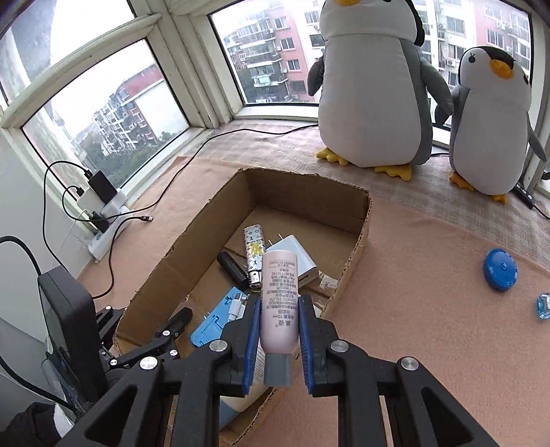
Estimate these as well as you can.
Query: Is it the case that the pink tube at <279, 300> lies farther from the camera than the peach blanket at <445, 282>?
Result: Nope.
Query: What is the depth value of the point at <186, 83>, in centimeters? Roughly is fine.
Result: 47 cm.
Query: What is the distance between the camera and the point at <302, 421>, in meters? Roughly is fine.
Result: 0.14 m.
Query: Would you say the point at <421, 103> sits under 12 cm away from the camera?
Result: Nope.
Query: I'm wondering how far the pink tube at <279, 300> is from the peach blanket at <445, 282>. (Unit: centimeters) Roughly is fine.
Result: 19 cm.
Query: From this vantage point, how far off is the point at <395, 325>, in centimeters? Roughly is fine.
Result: 18 cm.
